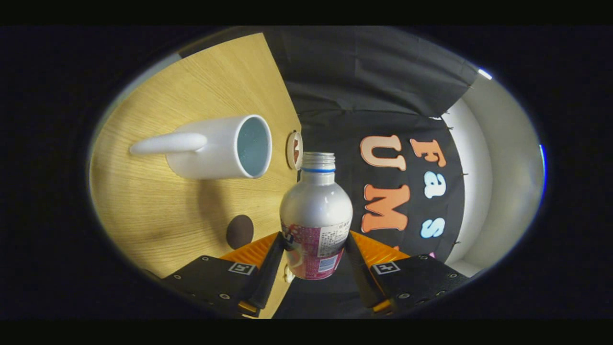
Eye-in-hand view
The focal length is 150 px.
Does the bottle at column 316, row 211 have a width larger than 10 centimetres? No
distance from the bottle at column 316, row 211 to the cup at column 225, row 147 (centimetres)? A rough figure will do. 8 centimetres
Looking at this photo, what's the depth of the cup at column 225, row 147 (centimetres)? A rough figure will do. 9 centimetres
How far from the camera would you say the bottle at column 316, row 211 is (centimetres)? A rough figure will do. 11 centimetres
